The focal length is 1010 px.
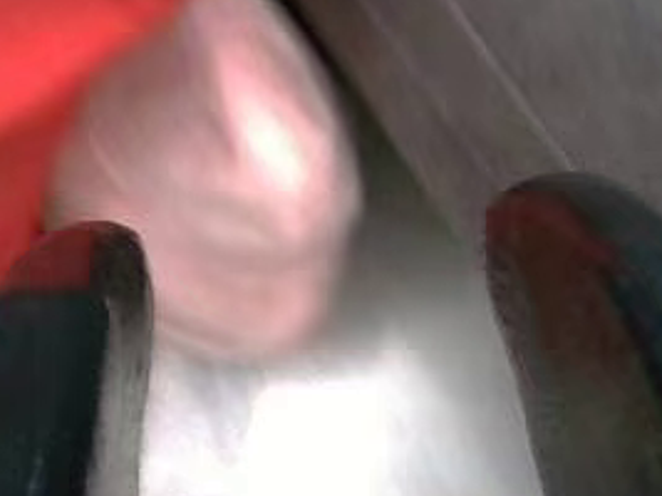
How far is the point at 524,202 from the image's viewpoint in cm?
9.3

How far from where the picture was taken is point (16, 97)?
26.9cm

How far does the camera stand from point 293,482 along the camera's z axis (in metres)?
0.61

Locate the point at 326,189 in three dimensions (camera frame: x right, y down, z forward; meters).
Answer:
(-0.003, -0.020, 0.356)

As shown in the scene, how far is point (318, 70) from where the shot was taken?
36.3 centimetres

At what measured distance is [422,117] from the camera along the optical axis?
0.32 metres

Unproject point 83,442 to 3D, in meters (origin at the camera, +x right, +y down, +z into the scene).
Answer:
(-0.016, 0.012, 0.061)

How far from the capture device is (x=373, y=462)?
0.61m

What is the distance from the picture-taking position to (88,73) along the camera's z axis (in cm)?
26.9

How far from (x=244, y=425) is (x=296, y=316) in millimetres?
181

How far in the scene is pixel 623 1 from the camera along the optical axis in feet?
0.76

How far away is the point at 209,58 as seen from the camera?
1.087 ft

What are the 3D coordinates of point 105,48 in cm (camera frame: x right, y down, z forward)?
(-5.9, -5.2, 25.7)

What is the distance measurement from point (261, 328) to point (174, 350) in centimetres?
18.3

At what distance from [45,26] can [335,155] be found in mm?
137

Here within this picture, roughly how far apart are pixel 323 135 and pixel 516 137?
100 mm
